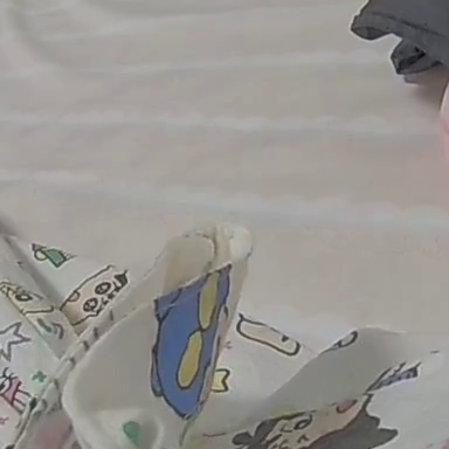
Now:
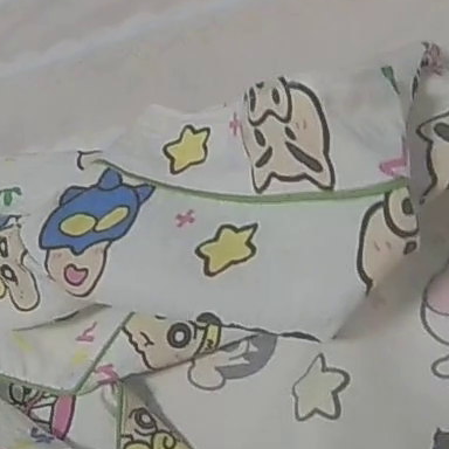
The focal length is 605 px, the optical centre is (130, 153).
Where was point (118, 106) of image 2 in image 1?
[293, 284]
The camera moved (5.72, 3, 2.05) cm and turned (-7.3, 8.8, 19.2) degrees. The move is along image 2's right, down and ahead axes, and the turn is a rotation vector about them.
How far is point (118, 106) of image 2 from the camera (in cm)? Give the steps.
Match in image 1: (293, 284)
Lens distortion: too large to triangulate
Depth ≈ 31.8 cm
